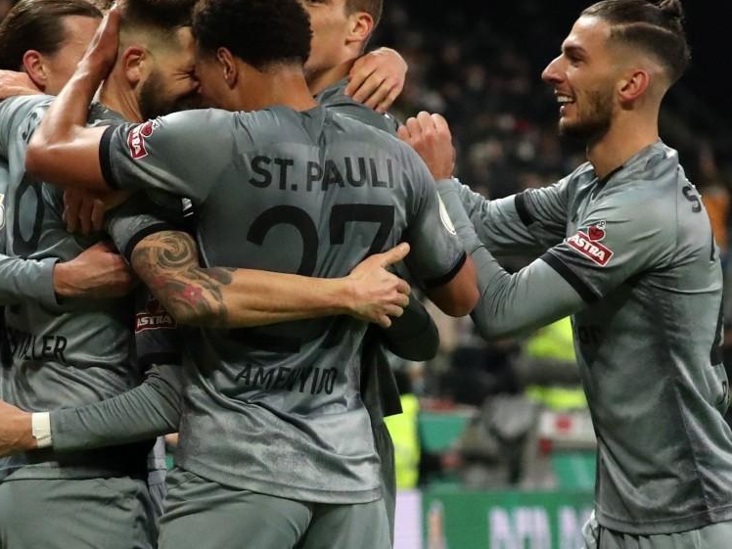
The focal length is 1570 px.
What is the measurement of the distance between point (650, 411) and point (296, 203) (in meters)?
1.44

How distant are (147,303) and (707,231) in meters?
1.74

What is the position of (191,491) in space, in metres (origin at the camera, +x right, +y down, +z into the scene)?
(-0.43, 0.53, 3.85)

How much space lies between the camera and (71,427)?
4031 mm

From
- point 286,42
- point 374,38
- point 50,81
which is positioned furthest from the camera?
point 374,38

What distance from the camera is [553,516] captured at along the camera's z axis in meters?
10.1

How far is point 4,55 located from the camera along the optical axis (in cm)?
473

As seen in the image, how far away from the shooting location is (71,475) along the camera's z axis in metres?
4.10

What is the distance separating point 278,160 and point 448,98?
20.4 meters

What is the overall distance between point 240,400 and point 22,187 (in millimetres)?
928

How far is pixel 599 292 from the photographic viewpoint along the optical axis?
4.61m

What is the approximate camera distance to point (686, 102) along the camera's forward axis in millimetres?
30194

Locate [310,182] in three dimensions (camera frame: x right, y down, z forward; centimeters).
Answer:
(-14, -23, 387)

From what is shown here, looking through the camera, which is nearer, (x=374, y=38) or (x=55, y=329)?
(x=55, y=329)

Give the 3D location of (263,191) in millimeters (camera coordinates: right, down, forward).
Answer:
(-249, -202, 3826)

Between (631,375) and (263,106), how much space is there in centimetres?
149

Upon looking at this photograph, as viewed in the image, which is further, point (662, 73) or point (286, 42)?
point (662, 73)

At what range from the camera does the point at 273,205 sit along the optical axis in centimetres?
384

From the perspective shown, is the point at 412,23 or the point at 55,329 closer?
the point at 55,329

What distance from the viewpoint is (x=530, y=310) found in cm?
457

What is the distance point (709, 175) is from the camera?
24675mm

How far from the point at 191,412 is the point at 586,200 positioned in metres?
1.64

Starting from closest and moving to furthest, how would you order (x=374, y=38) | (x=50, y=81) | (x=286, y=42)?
(x=286, y=42) < (x=50, y=81) < (x=374, y=38)
